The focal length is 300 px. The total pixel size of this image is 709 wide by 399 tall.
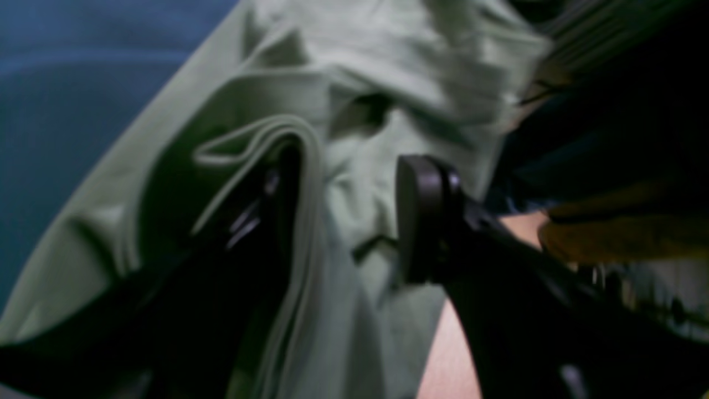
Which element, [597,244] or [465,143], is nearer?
[465,143]

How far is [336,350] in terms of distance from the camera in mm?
132

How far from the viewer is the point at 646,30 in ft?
1.677

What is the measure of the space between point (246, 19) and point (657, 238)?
1592mm

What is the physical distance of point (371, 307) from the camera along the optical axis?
0.476 ft

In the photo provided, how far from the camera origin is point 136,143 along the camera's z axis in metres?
0.116

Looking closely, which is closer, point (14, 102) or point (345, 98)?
point (14, 102)

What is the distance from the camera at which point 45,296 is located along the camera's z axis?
100 millimetres

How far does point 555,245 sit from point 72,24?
1.747m

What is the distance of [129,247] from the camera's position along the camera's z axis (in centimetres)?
10.6

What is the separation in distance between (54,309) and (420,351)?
6.30 inches

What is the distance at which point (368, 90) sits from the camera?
0.181 meters

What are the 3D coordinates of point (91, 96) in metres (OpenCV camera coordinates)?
(-0.117, -0.046, 0.129)

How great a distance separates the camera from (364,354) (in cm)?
13.7

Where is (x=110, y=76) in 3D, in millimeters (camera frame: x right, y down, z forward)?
(-113, -57, 134)

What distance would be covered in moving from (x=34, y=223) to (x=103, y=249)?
3.4 centimetres

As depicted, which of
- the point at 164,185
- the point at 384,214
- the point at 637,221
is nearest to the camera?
the point at 164,185

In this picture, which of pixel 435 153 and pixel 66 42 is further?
pixel 435 153

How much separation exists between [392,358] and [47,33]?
0.213 meters

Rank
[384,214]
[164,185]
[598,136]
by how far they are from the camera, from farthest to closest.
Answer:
[598,136] → [384,214] → [164,185]

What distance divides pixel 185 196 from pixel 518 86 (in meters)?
0.266

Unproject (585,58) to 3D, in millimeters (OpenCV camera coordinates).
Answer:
(454, -292, 602)

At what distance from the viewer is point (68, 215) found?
10.7 cm
